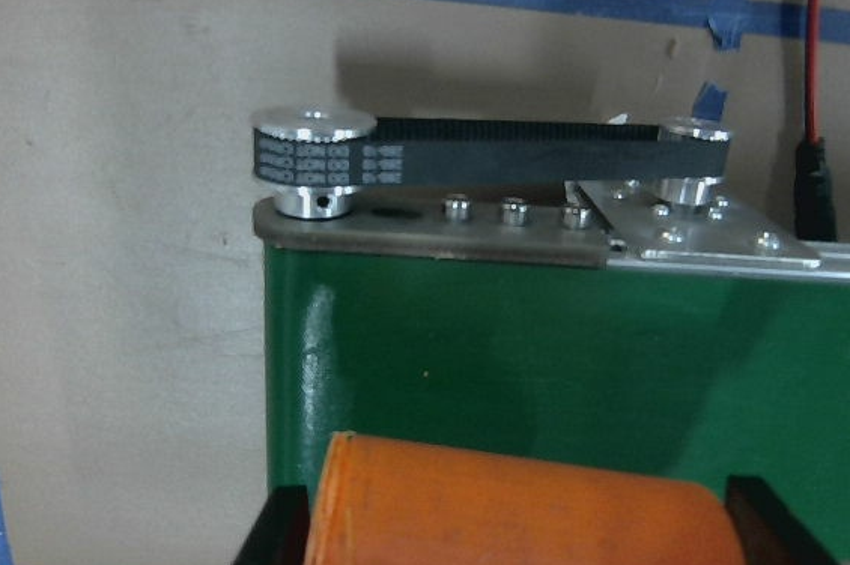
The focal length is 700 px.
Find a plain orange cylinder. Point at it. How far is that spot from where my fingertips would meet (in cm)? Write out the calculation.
Where the fingertips would meet: pixel (510, 498), depth ~ 16.0 cm
Plain orange cylinder: pixel (420, 525), depth ~ 12.7 cm
Forward = object depth - fingertip depth = 12.7 - 16.0 = -3.3 cm
Right of the fingertips ~ -1.9 cm
Down from the fingertips ~ -0.7 cm
Total distance = sqrt(forward**2 + right**2 + down**2) = sqrt((-3.3)**2 + (-1.9)**2 + (-0.7)**2) = 3.9 cm
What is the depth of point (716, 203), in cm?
19.7
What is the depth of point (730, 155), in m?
0.231
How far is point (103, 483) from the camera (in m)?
0.265
